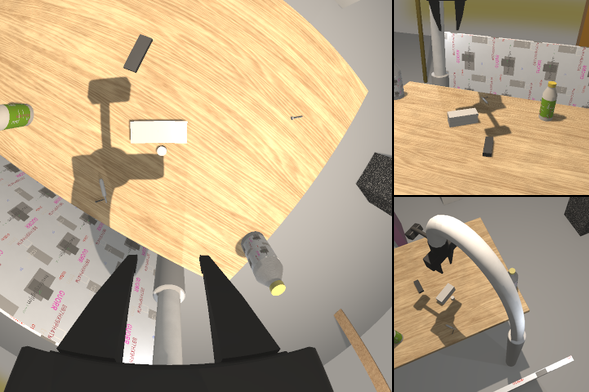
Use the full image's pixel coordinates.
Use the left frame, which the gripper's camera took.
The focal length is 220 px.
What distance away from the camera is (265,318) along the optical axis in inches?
79.07

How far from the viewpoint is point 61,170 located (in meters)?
0.438

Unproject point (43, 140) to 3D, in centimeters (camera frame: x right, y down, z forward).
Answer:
(-34.0, -12.8, 40.8)

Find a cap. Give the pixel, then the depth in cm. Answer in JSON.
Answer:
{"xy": [161, 150], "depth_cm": 43.1}

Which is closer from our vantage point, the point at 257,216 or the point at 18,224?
the point at 257,216

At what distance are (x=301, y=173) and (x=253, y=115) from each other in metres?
0.183

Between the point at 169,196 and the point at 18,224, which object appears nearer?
the point at 169,196

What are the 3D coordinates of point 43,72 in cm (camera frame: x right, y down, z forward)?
(-32.6, -27.5, 35.3)

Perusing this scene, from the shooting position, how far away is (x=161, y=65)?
384mm

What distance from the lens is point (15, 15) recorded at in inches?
10.99

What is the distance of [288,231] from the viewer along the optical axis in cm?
163.1

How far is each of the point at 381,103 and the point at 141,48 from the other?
199.7cm

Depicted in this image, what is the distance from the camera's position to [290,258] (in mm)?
1735

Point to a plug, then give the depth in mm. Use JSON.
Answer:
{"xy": [103, 190], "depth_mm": 455}

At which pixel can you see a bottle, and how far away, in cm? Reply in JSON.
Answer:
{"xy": [264, 262], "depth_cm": 42.6}

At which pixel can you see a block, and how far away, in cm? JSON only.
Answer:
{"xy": [158, 132], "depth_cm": 39.4}

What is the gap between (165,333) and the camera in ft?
1.359

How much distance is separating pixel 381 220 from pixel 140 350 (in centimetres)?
238.8

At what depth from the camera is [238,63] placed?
39.5 cm

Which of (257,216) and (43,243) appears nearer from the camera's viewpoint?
(257,216)

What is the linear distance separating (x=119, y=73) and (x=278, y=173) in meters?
0.404
